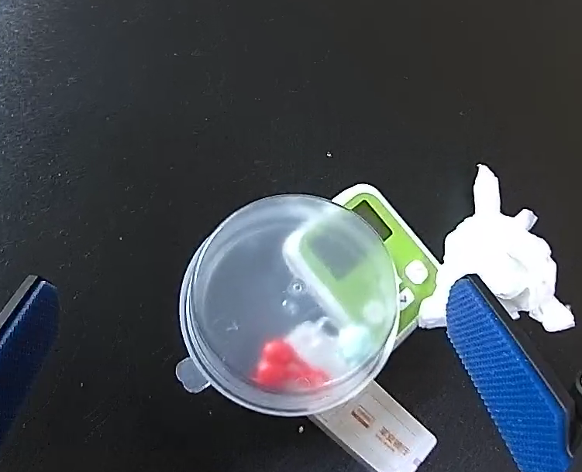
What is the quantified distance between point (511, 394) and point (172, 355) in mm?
88

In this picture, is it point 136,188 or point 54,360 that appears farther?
point 136,188

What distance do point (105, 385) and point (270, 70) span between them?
12.1 cm

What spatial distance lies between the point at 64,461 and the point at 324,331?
8.0cm

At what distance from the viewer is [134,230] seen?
13.7 cm

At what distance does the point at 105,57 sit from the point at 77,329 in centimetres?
9.5

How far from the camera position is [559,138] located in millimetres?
198

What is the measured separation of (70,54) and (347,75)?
10.5 centimetres

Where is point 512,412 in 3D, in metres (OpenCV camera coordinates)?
(0.043, 0.036, 0.082)

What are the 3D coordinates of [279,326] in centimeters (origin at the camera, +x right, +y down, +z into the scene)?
(-0.3, 2.4, 12.2)

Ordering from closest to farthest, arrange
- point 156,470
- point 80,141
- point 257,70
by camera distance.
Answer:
1. point 156,470
2. point 80,141
3. point 257,70

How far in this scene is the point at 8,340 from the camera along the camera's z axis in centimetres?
8.2

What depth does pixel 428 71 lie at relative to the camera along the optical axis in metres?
0.188

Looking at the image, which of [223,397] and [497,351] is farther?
[223,397]

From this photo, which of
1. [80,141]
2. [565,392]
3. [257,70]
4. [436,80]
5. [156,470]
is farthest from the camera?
[436,80]

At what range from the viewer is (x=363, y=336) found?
0.125 meters

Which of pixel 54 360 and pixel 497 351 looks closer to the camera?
pixel 497 351

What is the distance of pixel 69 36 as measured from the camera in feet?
0.495

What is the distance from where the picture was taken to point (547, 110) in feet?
0.663

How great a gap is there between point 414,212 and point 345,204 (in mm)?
31

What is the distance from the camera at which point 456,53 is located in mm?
197

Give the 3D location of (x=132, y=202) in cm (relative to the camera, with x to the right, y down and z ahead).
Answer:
(-4.8, -0.9, 13.9)

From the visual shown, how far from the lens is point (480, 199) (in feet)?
0.515
